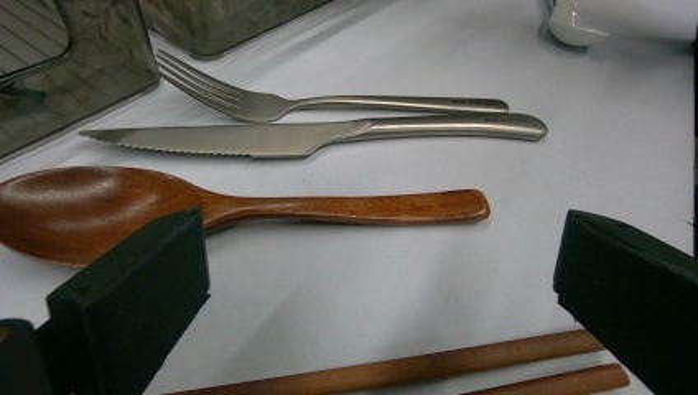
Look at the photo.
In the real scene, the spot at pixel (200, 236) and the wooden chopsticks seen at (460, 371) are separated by 9 cm, point to point.
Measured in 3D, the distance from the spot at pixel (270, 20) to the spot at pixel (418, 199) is 16 cm.
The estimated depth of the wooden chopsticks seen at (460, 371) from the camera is 11 cm.
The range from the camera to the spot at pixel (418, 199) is 15 cm.
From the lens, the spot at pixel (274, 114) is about 18 cm away.
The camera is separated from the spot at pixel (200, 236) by 8 cm.
